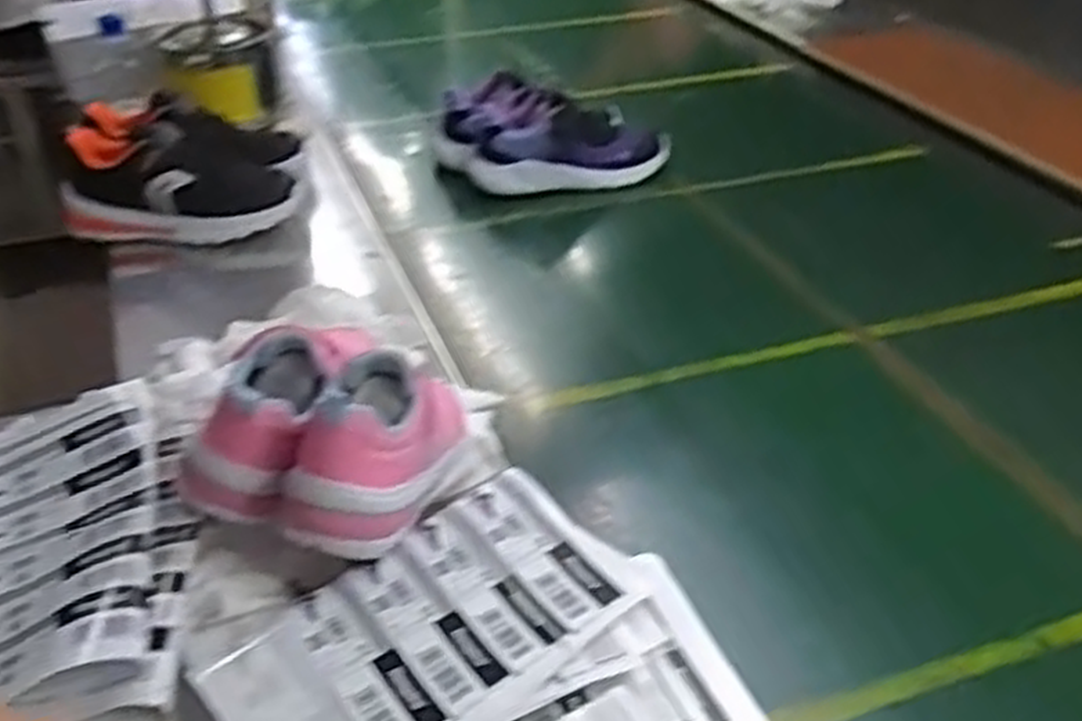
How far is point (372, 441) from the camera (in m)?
0.624
